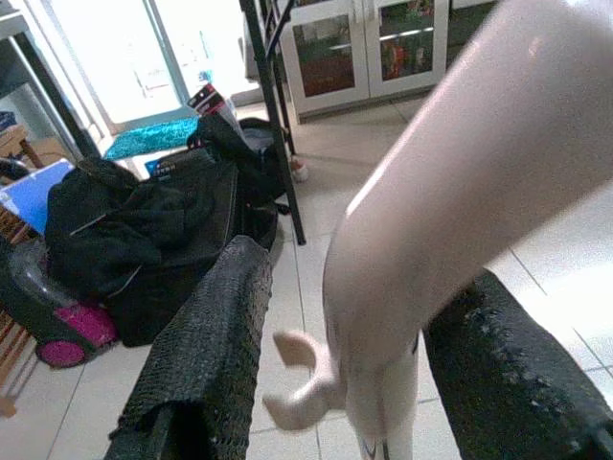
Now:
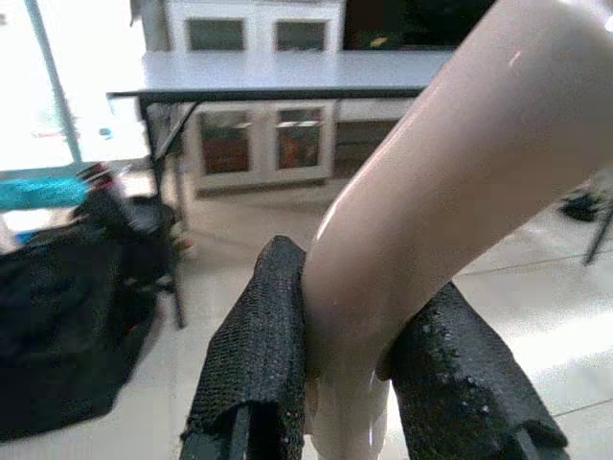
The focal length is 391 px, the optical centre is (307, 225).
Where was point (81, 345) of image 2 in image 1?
[213, 253]
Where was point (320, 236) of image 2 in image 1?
moved
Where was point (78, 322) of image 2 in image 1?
[206, 234]
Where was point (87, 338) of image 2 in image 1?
[217, 247]
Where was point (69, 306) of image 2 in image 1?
[197, 219]
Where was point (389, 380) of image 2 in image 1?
on the gripper
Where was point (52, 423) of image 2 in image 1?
hidden
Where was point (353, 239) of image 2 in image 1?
moved
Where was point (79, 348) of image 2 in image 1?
[211, 256]
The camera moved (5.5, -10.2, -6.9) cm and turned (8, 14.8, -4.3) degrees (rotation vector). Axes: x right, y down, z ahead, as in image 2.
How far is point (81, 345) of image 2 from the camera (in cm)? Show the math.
Same point in image 1: (213, 253)
Lens distortion: small
Without the rotation = (213, 253) rotated by (-8, -14.8, 4.3) degrees = (89, 303)
Parallax in y = 303 - 345 = -42 px
Pixels from centre = 303 - 225 = 78 px
Depth = (focal length · move down - pixels from centre · move ahead) / parallax = (391 · (-10.2) - 78 · (-6.9)) / (-42) = (-3988.2 - (-538.2)) / (-42) = -3450 / (-42) = 82.1 cm
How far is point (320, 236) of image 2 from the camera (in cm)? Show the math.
Same point in image 1: it moved, so can't triangulate
Depth by eye ≈ 7.0 cm
